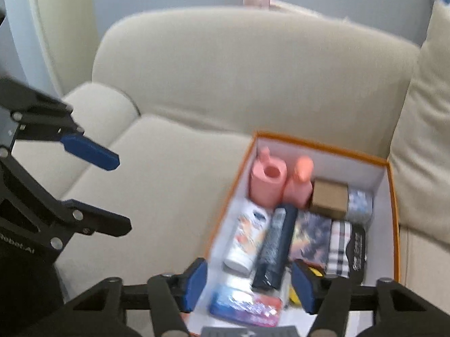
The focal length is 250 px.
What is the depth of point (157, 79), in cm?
57.4
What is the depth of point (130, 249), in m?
0.376
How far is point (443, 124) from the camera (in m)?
0.309
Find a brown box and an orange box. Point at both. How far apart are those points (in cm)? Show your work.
Brown box: pixel (330, 196), depth ≈ 37.9 cm
Orange box: pixel (364, 172), depth ≈ 36.0 cm
Offset across the image ≈ 6.3 cm
Depth offset = 37.9 - 36.0 = 1.9 cm
Total distance = √(offset across the image² + depth offset²) = √(6.3² + 1.9²) = 6.6 cm
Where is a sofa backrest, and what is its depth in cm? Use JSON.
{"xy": [236, 69], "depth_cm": 49.9}
